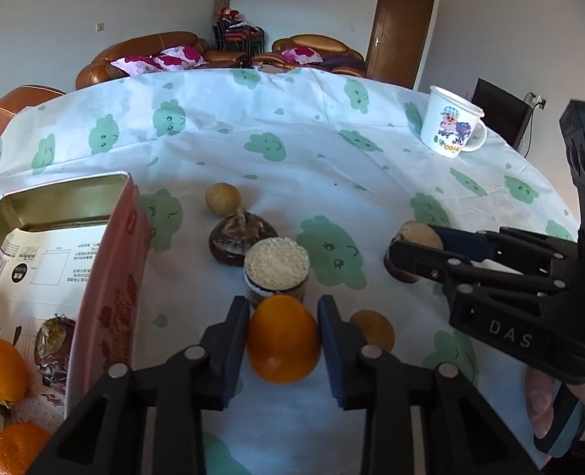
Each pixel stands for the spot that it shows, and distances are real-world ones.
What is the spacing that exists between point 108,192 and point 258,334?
140mm

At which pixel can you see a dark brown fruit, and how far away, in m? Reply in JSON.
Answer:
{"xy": [240, 239], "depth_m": 0.148}

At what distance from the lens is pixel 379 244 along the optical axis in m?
0.187

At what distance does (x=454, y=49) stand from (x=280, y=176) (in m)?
3.895

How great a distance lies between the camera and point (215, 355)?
7.6 centimetres

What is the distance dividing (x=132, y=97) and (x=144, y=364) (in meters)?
0.329

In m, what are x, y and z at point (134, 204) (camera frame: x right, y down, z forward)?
(-0.095, -0.020, 0.135)

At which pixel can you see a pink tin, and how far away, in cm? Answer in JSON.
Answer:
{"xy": [107, 287], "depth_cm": 9.5}

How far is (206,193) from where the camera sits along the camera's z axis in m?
0.180

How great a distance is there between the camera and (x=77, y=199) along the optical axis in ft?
0.462

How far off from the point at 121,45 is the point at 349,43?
3.250 meters

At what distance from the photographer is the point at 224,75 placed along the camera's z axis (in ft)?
0.978

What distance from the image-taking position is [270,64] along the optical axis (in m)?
2.798

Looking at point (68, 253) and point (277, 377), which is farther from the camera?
point (68, 253)

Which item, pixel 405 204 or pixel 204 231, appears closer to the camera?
pixel 204 231

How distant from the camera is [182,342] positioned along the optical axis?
118 mm

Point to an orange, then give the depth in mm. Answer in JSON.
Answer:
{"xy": [282, 338], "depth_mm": 98}

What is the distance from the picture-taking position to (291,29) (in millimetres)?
3143

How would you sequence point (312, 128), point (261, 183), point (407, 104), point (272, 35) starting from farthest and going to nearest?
point (272, 35)
point (407, 104)
point (312, 128)
point (261, 183)

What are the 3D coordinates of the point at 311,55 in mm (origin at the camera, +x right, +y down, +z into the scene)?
(274, -2414, 2817)
